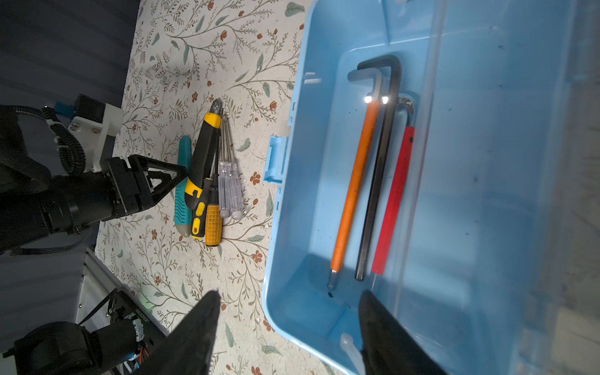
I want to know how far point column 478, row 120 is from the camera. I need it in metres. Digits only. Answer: 0.169
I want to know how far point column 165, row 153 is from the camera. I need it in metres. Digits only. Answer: 0.401
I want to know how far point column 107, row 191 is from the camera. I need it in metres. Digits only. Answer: 0.254
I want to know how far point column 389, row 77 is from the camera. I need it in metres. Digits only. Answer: 0.196
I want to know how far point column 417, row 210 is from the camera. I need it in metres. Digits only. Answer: 0.185
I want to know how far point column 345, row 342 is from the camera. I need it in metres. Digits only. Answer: 0.153
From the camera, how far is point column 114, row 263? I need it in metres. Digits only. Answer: 0.468
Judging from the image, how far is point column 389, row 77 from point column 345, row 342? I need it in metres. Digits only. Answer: 0.212
